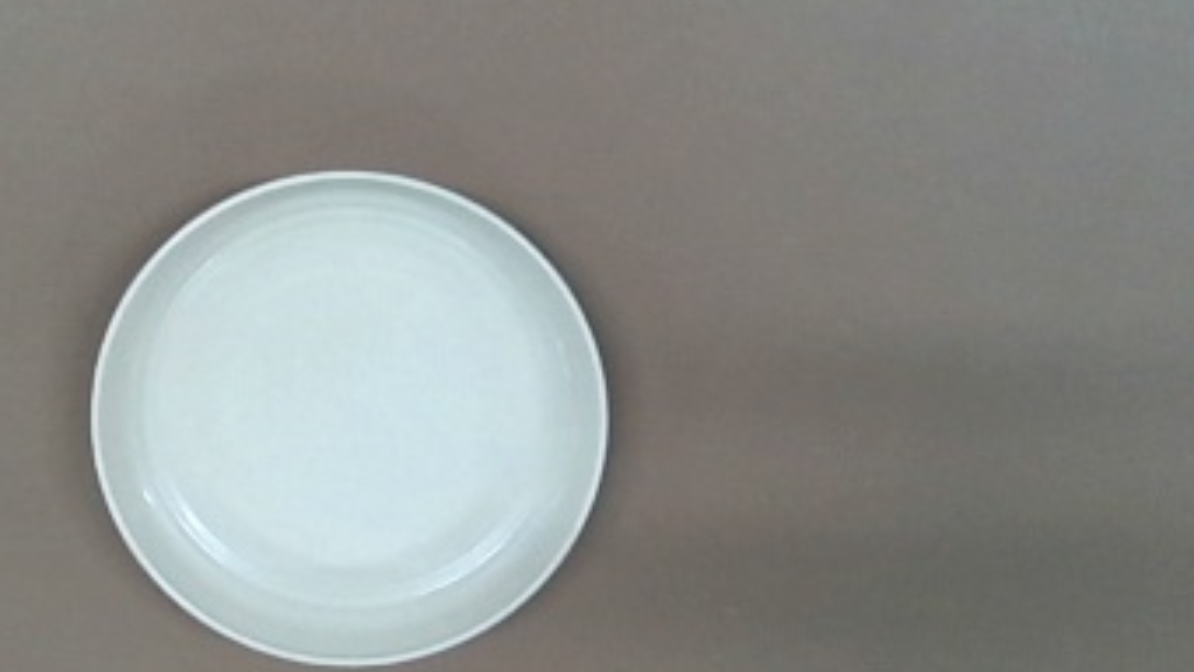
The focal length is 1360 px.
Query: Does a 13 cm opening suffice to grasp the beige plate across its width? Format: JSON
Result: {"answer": false}
